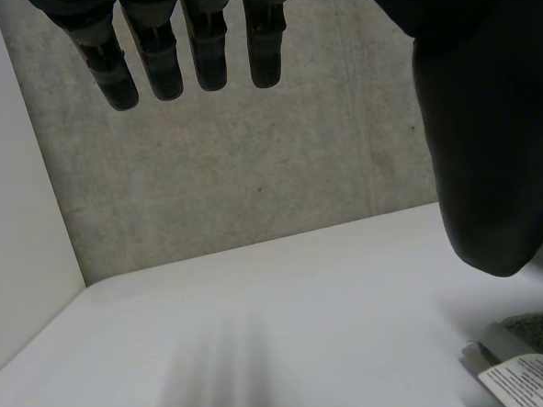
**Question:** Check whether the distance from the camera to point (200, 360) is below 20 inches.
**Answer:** Yes.

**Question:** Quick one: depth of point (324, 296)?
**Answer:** 42.0 centimeters.

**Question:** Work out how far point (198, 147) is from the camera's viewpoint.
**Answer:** 65.4 centimeters.

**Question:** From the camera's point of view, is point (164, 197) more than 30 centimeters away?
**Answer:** Yes.

